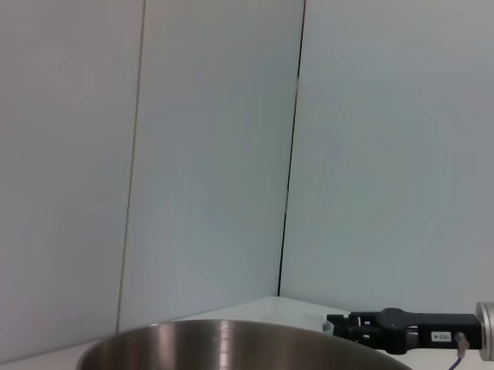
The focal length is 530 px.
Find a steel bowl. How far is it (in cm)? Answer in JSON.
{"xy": [182, 359], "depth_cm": 41.1}
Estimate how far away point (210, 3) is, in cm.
76.6
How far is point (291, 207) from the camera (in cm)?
99.9
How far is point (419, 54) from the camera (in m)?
0.872
